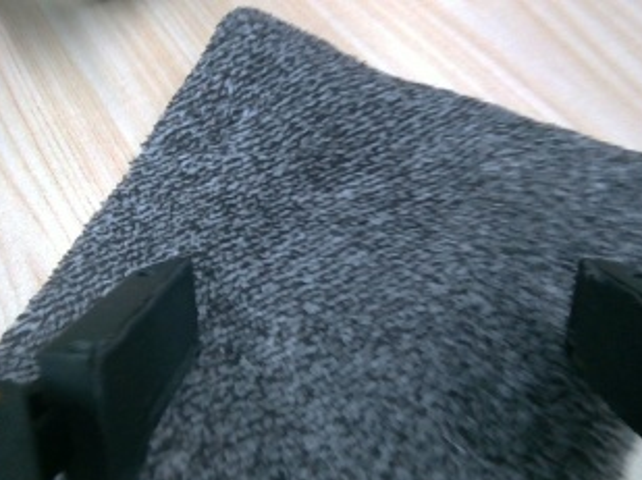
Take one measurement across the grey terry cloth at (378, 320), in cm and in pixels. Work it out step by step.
Actual span ≈ 12.2 cm
Edge pixels: (95, 216), (602, 403)
Span in pixels = √((602 − 95)² + (403 − 216)²) = 540 px
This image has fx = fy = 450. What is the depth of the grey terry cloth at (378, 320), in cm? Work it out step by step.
Distance from the camera = focal length × actual span / span in pixels = 450 × 12.2 / 540 = 10.2 cm
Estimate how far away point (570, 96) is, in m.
0.149
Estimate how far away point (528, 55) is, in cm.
15.6
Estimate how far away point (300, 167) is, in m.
0.113
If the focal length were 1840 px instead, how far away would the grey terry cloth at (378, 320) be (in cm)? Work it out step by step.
Distance from the camera = focal length × actual span / span in pixels = 1840 × 12.2 / 540 = 41.6 cm
